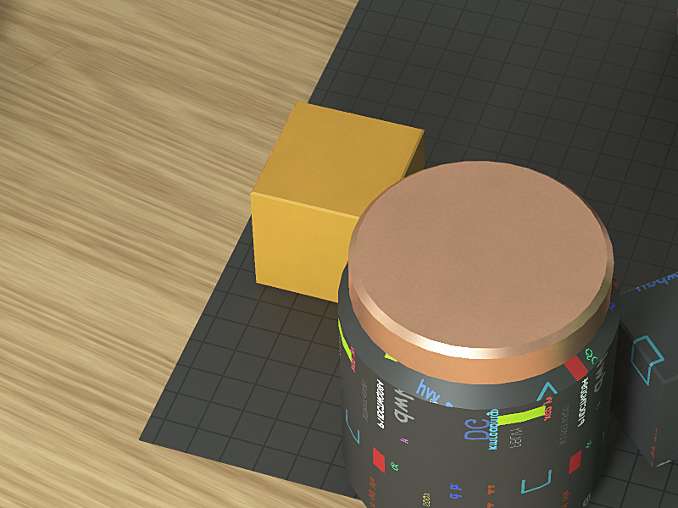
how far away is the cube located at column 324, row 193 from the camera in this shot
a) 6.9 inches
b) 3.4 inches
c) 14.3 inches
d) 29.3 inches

d

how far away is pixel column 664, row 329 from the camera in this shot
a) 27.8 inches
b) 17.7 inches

a

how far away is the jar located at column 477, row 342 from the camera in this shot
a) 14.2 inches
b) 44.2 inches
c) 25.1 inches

c

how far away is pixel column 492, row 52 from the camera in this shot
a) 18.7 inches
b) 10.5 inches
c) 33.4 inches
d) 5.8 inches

c

